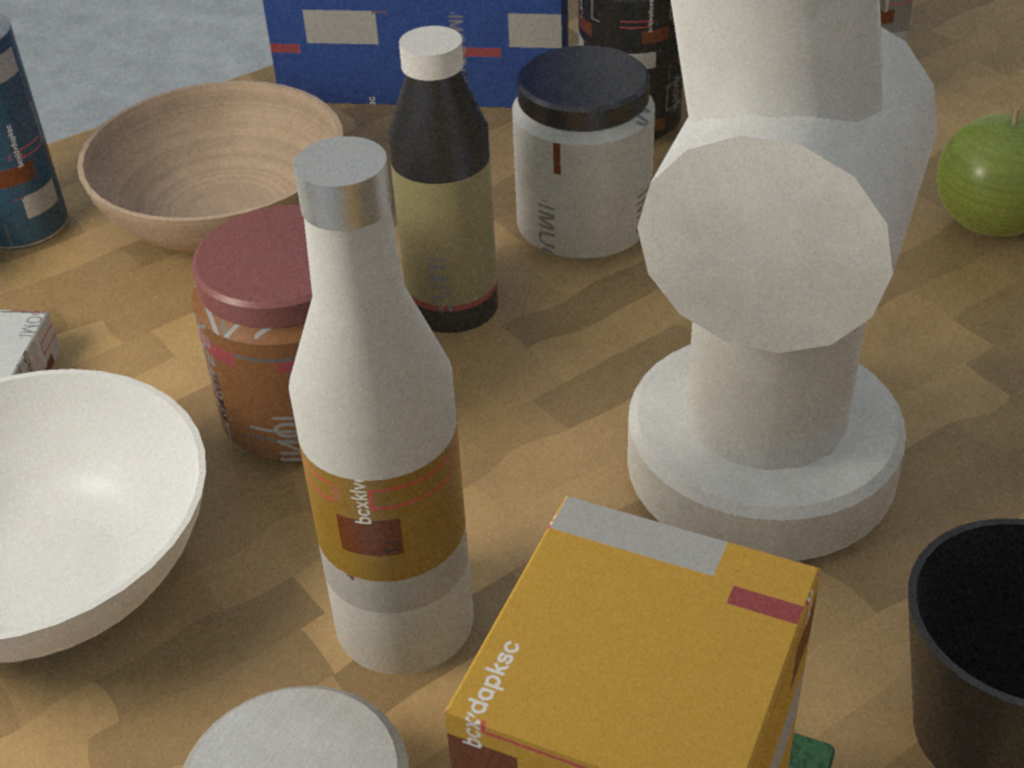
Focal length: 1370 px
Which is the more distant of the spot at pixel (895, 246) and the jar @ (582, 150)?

The jar @ (582, 150).

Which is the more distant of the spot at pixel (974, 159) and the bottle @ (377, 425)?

The spot at pixel (974, 159).

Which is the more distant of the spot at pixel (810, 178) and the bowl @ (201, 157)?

The bowl @ (201, 157).

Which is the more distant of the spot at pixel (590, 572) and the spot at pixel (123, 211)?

The spot at pixel (123, 211).

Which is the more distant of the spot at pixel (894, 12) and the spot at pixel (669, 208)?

The spot at pixel (894, 12).

